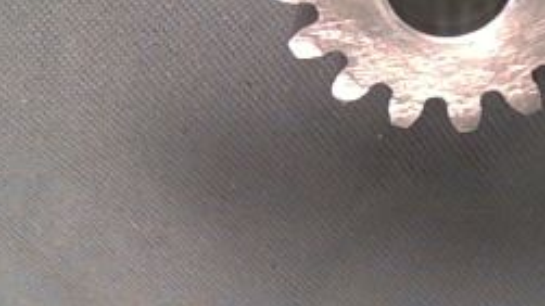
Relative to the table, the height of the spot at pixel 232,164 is 0 cm.
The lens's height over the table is 12 cm.
